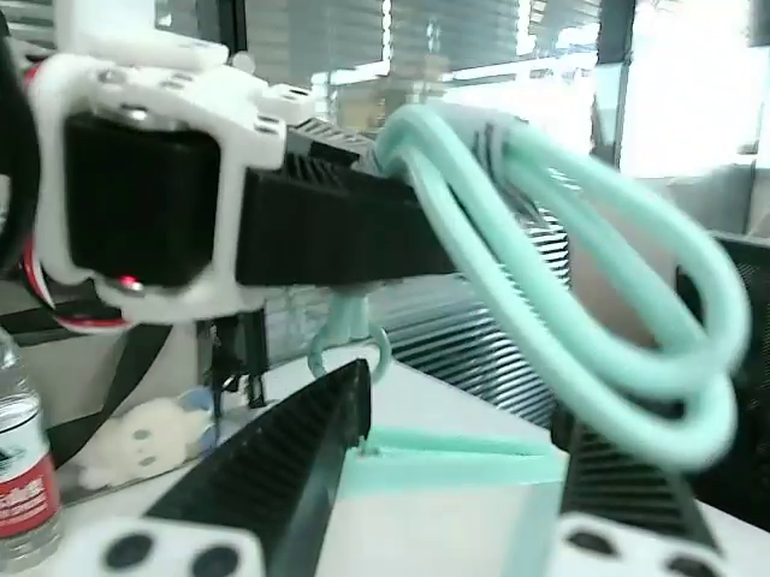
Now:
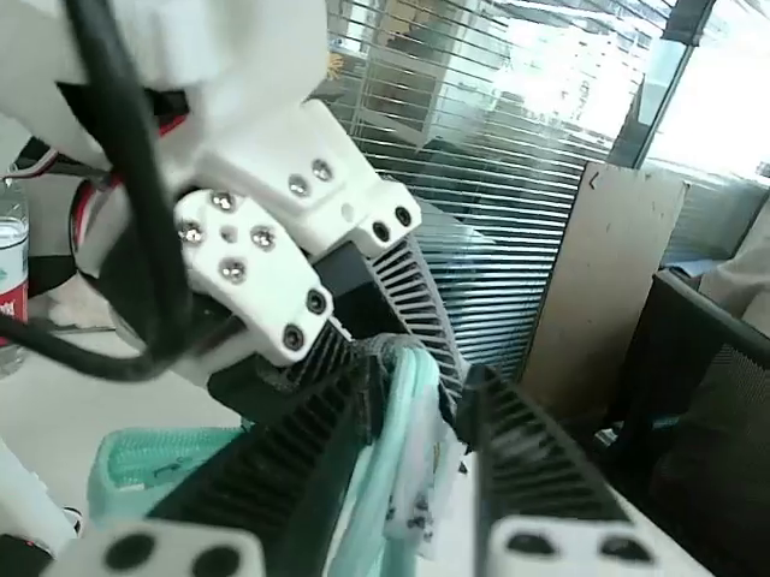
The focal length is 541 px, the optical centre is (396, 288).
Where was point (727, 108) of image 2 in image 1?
[682, 108]
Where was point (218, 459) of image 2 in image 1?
on the gripper
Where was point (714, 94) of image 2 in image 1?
[664, 99]
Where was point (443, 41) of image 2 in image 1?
hidden
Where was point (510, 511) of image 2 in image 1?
on the gripper
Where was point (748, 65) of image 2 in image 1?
[687, 64]
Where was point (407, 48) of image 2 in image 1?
hidden
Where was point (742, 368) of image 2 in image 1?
out of view
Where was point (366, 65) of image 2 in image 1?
hidden
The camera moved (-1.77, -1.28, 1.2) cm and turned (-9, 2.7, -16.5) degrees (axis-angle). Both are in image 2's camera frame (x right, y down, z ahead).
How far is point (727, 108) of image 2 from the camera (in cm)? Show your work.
In image 1: (682, 108)
Lens distortion: small
With the camera's turn undone = (682, 108) rotated by (9, -2.7, 16.5) degrees = (717, 106)
Shift in x = 717 - 727 = -10 px
Pixels from centre = 717 - 396 = 321 px
Depth = (focal length × move right - pixels from centre × move ahead) / shift = (541 × (-1.77) - 321 × 1.2) / (-10) = (-957.57 - 385.2) / (-10) = -1342.77 / (-10) = 134.3 cm
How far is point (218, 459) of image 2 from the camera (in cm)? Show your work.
In image 1: it moves with the camera, so can't triangulate
Depth by eye ≈ 9.5 cm
